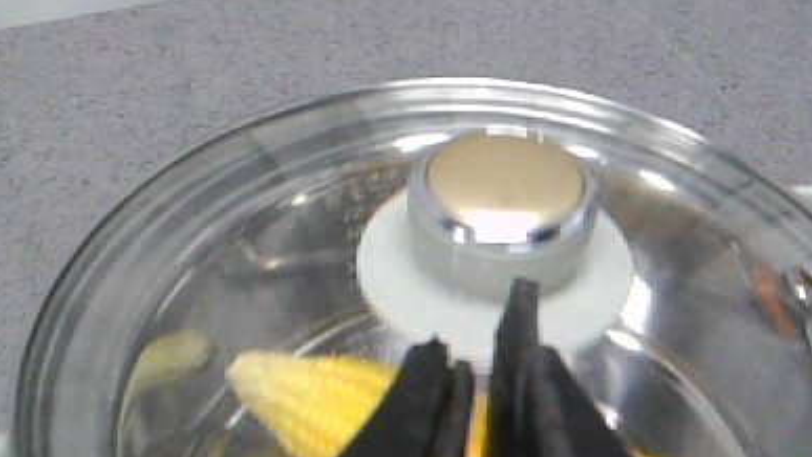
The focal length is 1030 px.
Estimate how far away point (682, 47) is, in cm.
65.5
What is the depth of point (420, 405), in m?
0.096
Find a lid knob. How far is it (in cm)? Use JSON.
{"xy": [500, 202], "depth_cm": 23.5}
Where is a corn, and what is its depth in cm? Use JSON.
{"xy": [313, 401], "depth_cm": 32.9}
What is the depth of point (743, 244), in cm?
33.1
